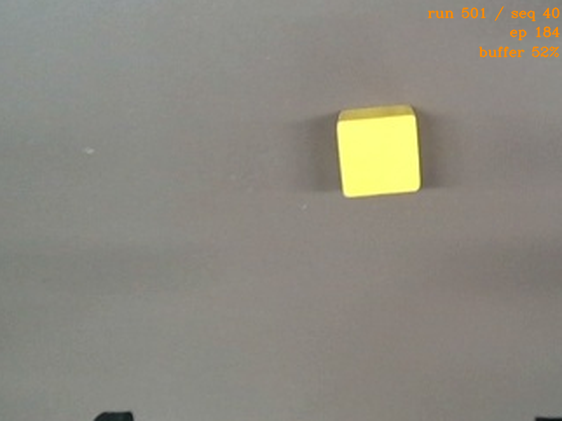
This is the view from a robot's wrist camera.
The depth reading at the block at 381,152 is 419 mm.
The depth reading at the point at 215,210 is 497 mm.
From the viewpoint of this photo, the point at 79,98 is 484 mm away.
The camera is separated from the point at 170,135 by 484 mm.
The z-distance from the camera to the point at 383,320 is 509 mm.
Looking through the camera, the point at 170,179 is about 494 mm away.
